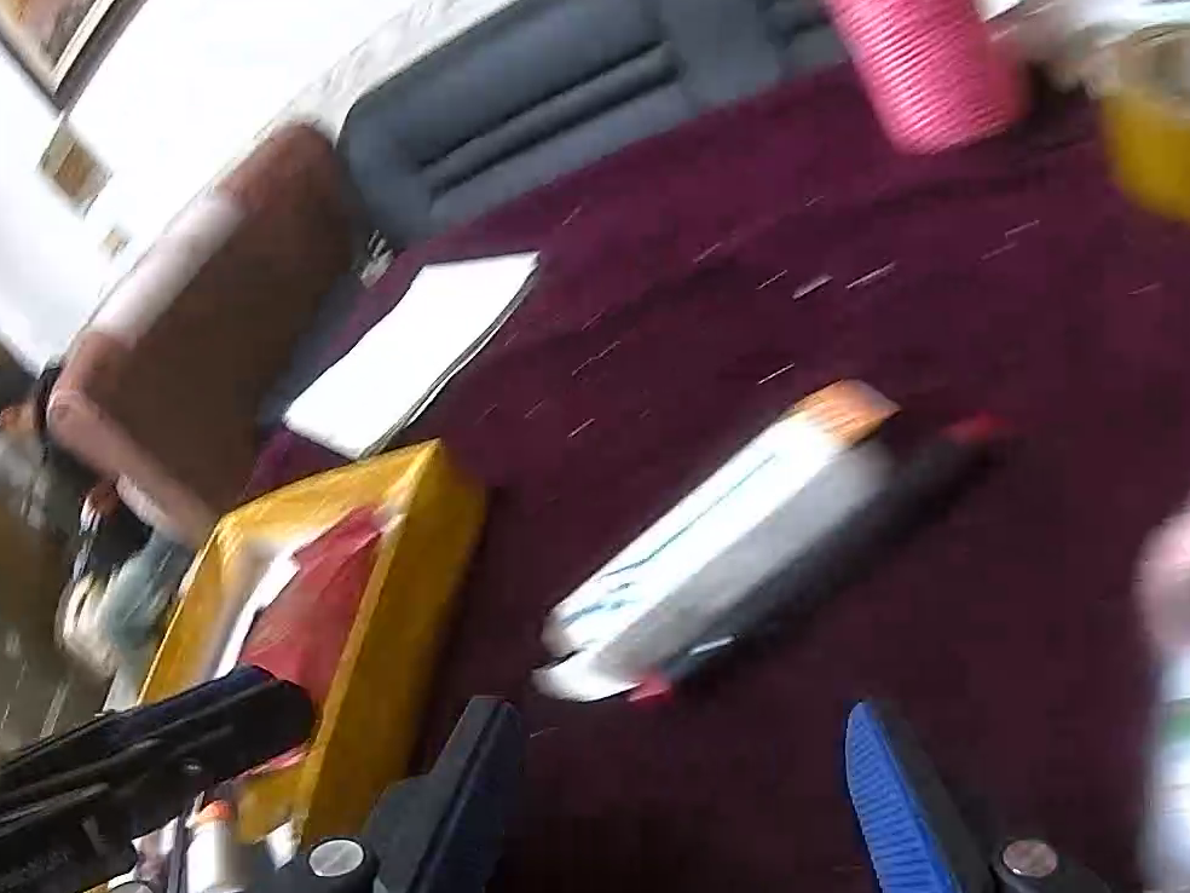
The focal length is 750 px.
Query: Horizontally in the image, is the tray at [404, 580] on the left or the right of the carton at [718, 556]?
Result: left
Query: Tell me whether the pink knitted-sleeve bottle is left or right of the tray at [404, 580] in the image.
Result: right
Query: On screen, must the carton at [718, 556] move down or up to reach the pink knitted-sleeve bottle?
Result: up
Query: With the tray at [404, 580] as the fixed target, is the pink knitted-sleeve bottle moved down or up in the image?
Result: down
